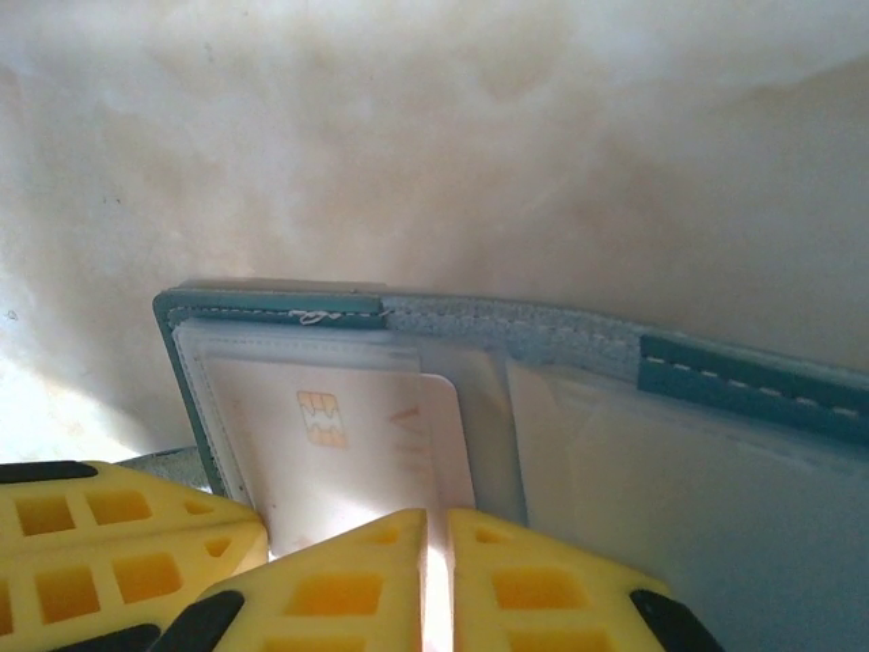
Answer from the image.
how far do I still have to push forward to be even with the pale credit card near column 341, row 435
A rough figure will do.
Approx. 1 cm
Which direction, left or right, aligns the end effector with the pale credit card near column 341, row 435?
Left
